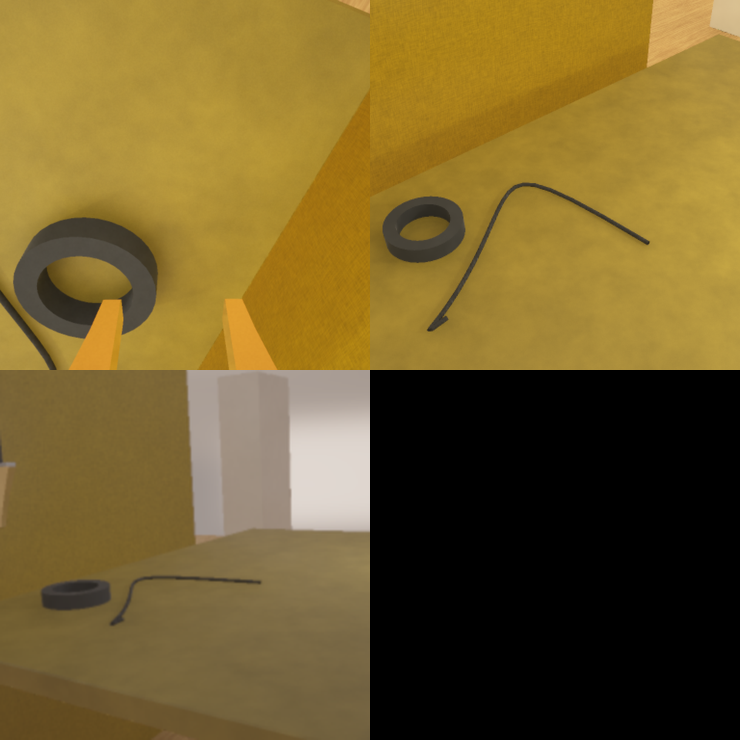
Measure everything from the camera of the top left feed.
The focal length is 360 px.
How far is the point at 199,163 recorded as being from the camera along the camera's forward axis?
0.843 ft

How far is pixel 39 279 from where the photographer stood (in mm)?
288

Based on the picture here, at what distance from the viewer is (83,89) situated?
0.754 ft

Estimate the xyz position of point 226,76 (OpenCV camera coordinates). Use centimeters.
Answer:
(2.6, -6.7, 22.7)

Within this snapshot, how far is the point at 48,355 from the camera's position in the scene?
358 millimetres

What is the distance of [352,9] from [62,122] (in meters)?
0.189

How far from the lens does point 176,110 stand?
0.779ft

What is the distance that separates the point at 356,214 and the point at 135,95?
443 mm

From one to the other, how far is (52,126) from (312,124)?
0.569 ft

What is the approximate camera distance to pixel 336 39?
217 mm

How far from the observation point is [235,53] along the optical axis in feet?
0.722

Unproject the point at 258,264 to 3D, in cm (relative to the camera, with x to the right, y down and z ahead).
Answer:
(6.1, 6.6, 30.4)

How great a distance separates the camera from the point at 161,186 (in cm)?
26.6

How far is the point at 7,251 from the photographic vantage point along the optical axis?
11.63 inches

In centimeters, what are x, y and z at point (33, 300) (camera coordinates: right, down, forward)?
(-12.2, 9.3, 29.0)
